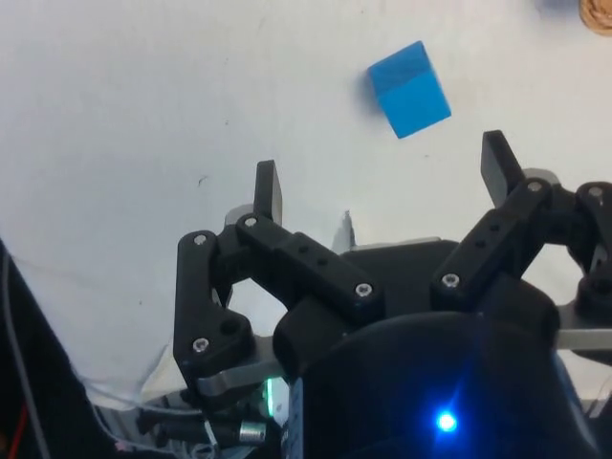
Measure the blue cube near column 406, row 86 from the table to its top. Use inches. 1.9 in.
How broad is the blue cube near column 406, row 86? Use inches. 1.9 in.
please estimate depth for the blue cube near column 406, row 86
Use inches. 18.5 in.
